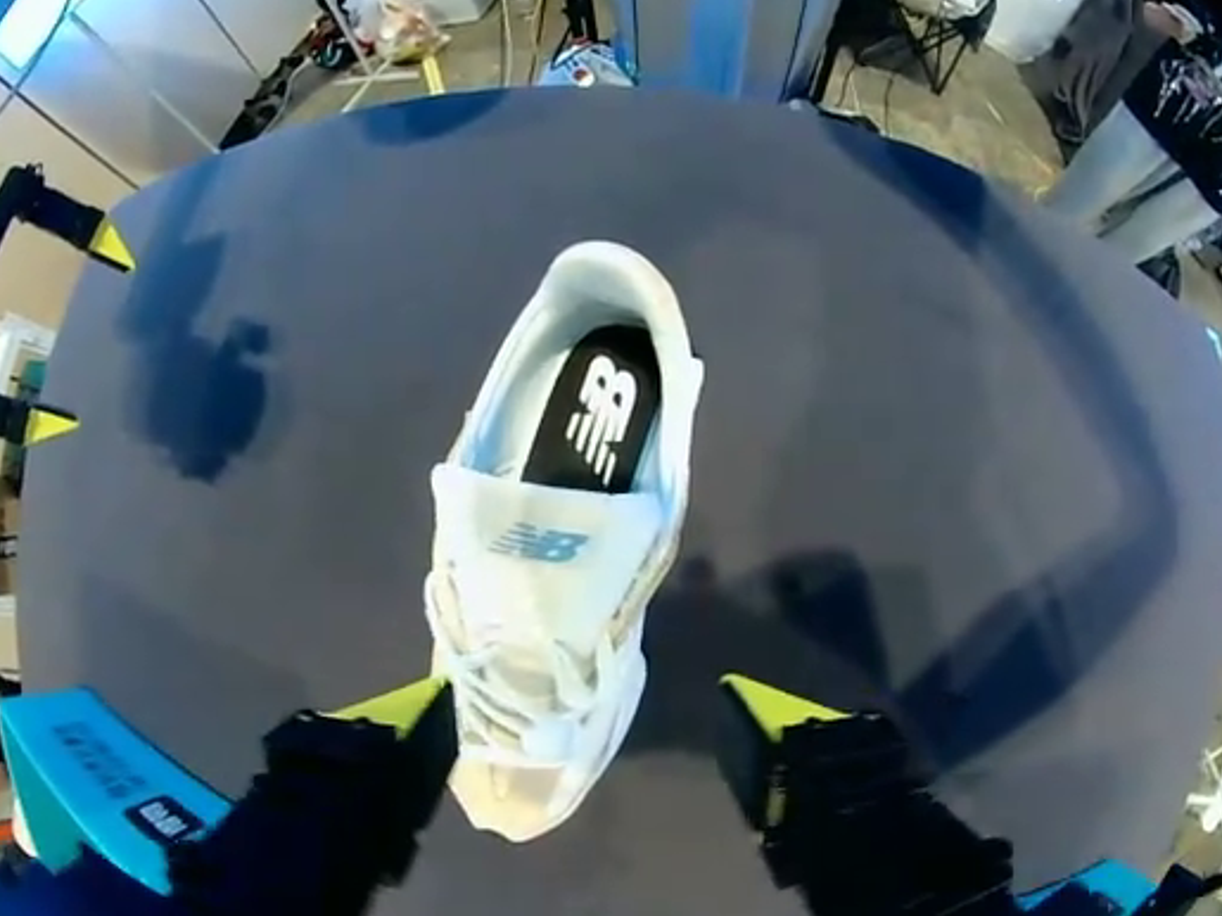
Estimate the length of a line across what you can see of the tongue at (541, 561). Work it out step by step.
Physical size ≈ 7.0 cm
Opposite edges: (448, 548), (631, 575)
Size in pixels = sqrt((631 - 448)^2 + (575 - 548)^2) = 185 px
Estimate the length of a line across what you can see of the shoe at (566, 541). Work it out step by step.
Physical size ≈ 8.8 cm
Opposite edges: (438, 516), (669, 562)
Size in pixels = sqrt((669 - 438)^2 + (562 - 516)^2) = 236 px
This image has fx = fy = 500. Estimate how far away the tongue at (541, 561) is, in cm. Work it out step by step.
Depth = focal length * physical size / size in pixels = 500 * 7.0 / 185 = 18.9 cm
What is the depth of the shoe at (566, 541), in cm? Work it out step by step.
Depth = focal length * physical size / size in pixels = 500 * 8.8 / 236 = 18.6 cm
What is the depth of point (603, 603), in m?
0.176
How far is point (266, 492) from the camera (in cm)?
30.4
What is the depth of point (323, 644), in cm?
28.5
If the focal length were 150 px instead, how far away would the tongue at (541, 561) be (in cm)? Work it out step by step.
Depth = focal length * physical size / size in pixels = 150 * 7.0 / 185 = 5.7 cm
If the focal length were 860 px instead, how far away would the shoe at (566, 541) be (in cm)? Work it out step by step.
Depth = focal length * physical size / size in pixels = 860 * 8.8 / 236 = 32.1 cm
